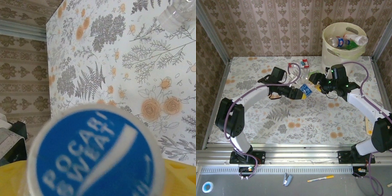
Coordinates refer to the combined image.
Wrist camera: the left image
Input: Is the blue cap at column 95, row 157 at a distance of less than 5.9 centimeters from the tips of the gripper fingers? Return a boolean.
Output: true
